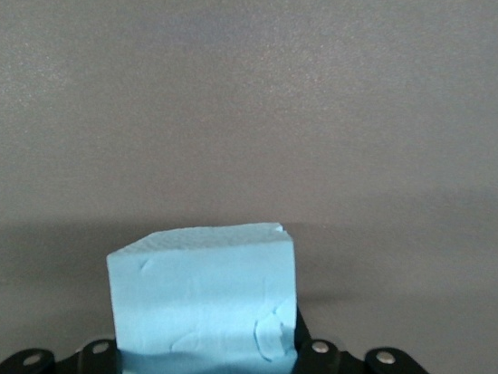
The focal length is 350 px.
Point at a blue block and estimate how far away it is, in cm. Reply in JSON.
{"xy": [205, 303], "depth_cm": 11.3}
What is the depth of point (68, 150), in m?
0.174
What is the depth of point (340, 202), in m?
0.182
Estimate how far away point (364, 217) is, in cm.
18.4
